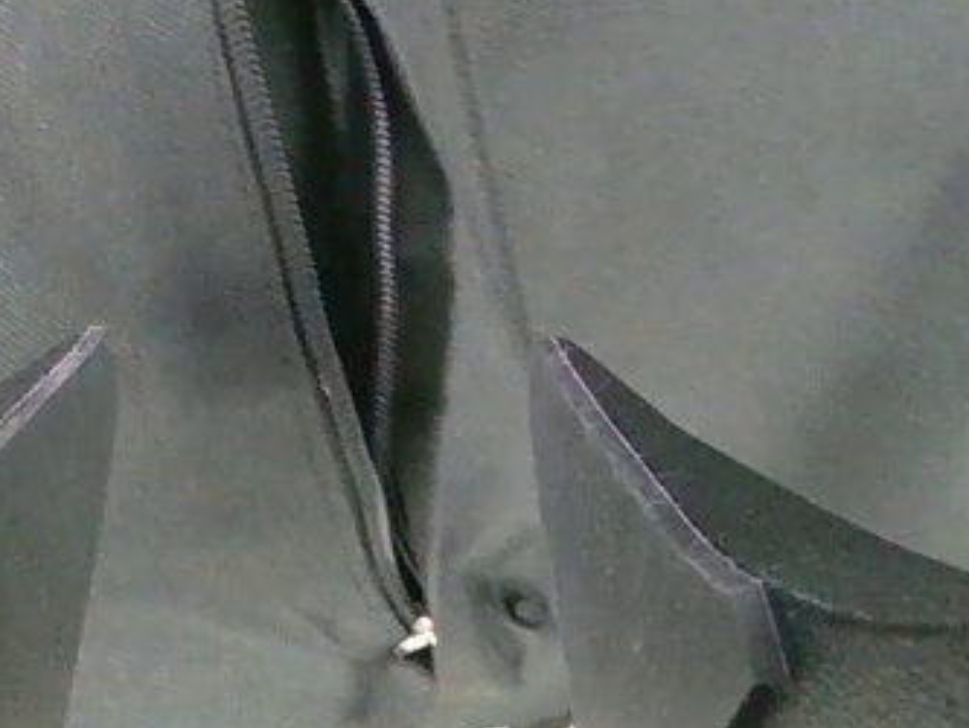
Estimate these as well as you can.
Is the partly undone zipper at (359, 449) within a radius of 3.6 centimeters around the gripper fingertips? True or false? false
